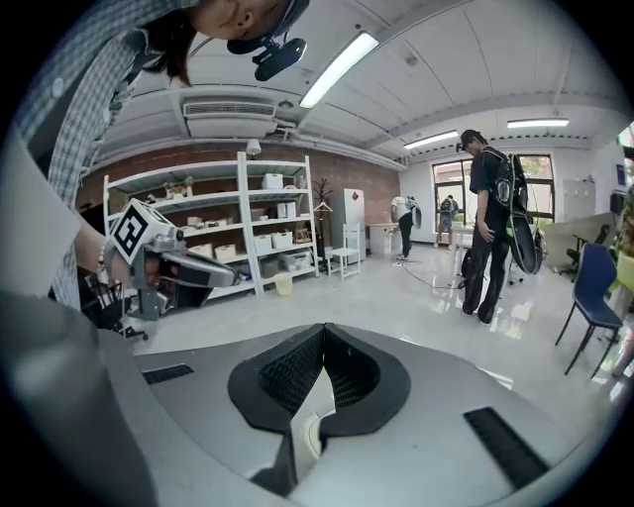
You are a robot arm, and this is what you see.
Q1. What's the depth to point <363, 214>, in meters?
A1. About 2.961 meters.

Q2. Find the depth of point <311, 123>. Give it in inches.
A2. Looks like 91.5 inches.

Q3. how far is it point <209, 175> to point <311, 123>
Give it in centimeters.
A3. Straight line: 205.2 centimeters.

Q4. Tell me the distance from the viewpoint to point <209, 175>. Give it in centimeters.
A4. Its depth is about 177.2 centimeters.

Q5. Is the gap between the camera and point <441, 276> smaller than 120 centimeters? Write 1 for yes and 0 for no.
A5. 0

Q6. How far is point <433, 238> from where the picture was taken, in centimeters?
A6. Roughly 405.8 centimeters from the viewpoint.

